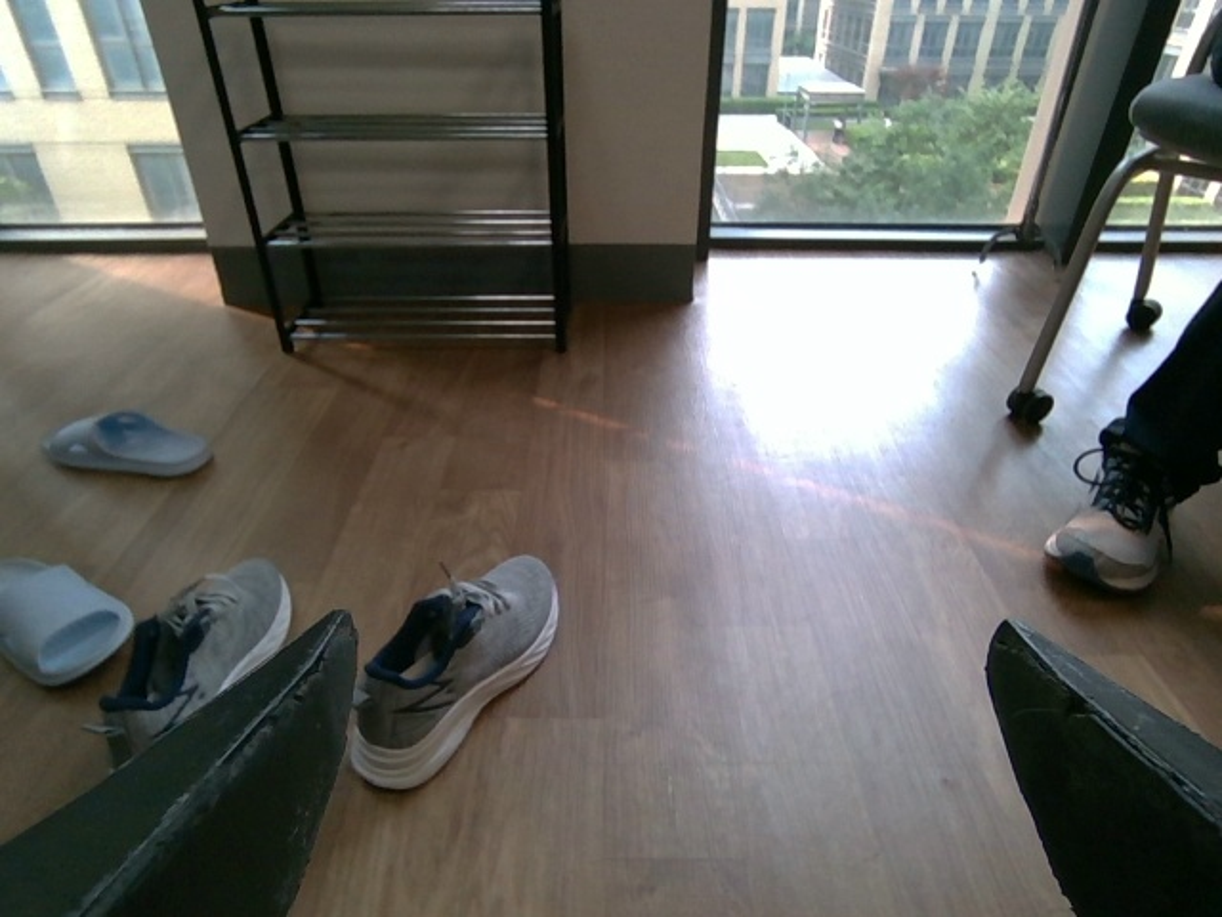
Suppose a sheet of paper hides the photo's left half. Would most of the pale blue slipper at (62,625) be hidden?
Yes.
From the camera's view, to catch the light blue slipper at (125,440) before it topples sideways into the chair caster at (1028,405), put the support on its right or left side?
Right.
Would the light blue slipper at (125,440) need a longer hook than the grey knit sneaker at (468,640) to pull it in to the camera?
Yes.
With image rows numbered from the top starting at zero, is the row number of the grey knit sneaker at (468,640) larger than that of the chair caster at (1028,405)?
Yes.
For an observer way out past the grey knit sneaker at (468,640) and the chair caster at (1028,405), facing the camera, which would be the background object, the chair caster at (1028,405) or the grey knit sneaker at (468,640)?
The grey knit sneaker.
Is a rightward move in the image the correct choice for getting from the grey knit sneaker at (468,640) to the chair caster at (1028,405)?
Yes.
